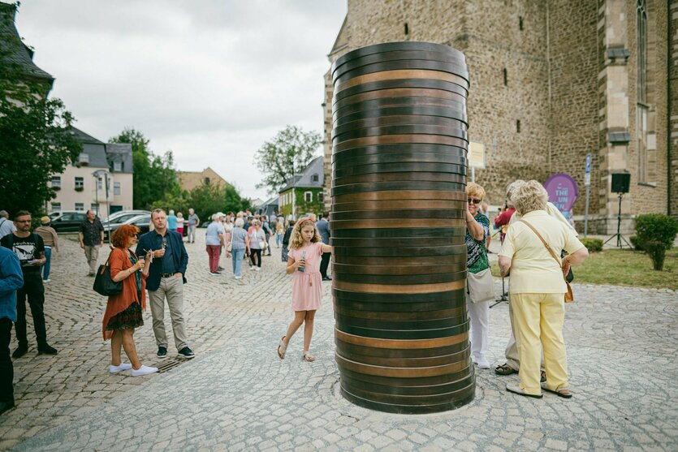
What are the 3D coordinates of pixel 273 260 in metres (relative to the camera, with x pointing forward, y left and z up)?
(18.45, 2.72, -1.41)

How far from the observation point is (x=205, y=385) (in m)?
4.36

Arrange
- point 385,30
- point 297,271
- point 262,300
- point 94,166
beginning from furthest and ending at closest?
point 94,166, point 385,30, point 262,300, point 297,271

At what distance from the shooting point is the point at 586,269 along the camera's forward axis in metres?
11.6

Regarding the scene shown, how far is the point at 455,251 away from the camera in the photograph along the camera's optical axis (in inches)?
144

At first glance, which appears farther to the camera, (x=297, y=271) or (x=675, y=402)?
(x=297, y=271)

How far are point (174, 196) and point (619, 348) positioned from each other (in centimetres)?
6311

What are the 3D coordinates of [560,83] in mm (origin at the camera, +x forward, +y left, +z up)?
(24750, -12291, 7924)

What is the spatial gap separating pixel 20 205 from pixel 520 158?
923 inches

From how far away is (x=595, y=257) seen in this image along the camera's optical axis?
1381 cm

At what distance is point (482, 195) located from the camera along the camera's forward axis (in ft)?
15.0

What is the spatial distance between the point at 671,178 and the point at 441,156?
1140 inches

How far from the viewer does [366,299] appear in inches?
143

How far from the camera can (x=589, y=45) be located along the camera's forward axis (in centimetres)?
2352

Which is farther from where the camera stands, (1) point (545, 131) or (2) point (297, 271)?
(1) point (545, 131)

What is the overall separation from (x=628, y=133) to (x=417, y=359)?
2369 centimetres

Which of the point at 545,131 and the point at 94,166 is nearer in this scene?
the point at 545,131

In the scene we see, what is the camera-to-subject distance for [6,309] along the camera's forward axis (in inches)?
167

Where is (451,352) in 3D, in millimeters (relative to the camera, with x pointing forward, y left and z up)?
(3627, -911, -1029)

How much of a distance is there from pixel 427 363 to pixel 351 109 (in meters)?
2.15

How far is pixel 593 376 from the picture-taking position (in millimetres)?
4289

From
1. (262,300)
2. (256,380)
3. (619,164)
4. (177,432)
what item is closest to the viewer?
(177,432)

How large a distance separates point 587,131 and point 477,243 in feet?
75.3
